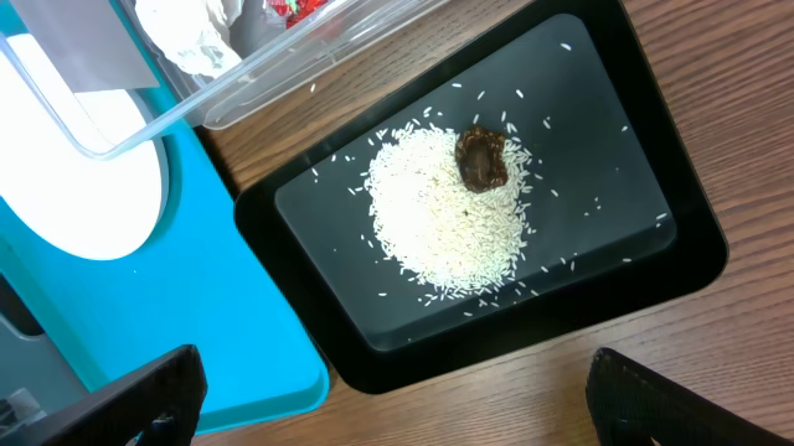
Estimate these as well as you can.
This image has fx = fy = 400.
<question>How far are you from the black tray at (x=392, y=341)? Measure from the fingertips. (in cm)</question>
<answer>25.6 centimeters away.</answer>
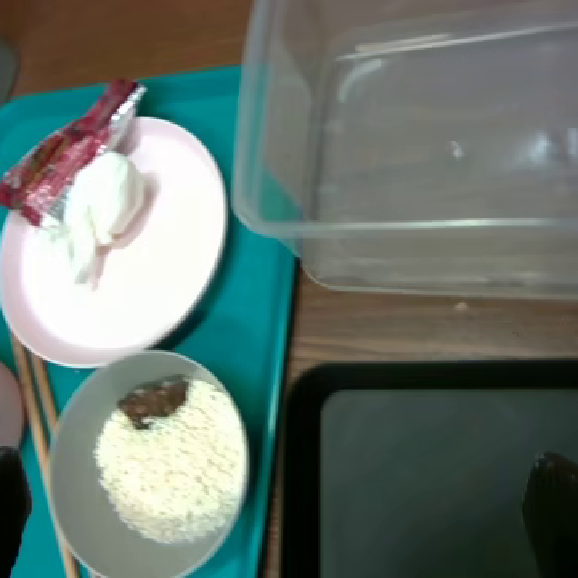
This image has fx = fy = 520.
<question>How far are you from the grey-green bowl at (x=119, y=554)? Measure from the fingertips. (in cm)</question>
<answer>23.8 centimeters away.</answer>
